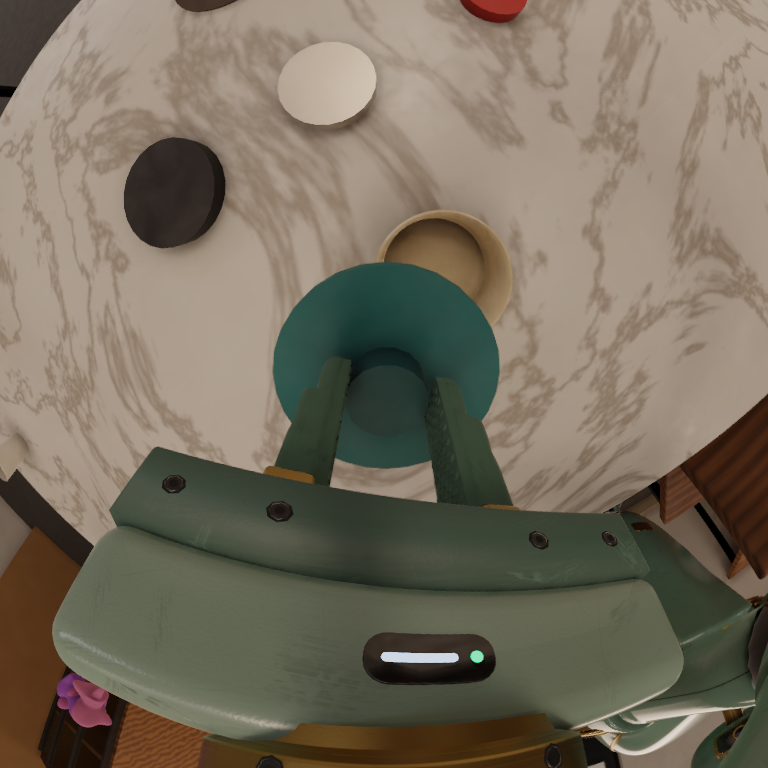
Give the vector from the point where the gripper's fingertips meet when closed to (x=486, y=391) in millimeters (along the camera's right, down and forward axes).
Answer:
(48, 2, 16)

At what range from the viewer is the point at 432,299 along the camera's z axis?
0.146m

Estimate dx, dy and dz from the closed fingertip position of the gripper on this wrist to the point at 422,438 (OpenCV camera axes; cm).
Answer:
(1.8, 2.7, 2.9)

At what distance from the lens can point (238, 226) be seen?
266 mm

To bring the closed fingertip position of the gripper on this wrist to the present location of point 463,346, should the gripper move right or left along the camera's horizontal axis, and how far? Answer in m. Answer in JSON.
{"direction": "right", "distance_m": 0.034}

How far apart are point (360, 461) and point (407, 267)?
4.17 inches

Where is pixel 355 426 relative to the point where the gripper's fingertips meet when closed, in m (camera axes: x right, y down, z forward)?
(-0.017, 0.020, 0.025)

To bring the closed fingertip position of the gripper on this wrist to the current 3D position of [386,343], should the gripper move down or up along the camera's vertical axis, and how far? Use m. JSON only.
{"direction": "up", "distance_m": 0.020}

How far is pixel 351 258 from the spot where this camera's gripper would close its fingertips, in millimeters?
171

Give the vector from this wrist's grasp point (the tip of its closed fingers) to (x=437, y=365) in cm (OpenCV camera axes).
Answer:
(2.3, -1.0, 0.9)

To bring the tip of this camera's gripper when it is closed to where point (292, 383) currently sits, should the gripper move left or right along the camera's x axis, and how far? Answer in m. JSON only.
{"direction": "left", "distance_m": 0.046}

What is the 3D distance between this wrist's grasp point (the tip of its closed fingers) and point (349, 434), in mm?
42

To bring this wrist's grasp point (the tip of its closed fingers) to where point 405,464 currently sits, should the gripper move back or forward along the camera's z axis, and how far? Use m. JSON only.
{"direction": "forward", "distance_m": 0.038}

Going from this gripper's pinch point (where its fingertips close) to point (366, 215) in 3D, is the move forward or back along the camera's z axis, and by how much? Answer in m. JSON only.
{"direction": "forward", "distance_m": 0.112}

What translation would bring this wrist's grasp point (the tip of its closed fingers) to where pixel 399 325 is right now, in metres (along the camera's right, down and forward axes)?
(0.005, -0.027, -0.001)

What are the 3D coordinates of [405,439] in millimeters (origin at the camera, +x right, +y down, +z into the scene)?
(11, 29, 182)

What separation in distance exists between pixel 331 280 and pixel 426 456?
0.345 feet

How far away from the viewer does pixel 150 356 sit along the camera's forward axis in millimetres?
325

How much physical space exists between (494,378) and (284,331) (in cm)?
10.2

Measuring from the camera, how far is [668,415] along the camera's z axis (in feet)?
1.184
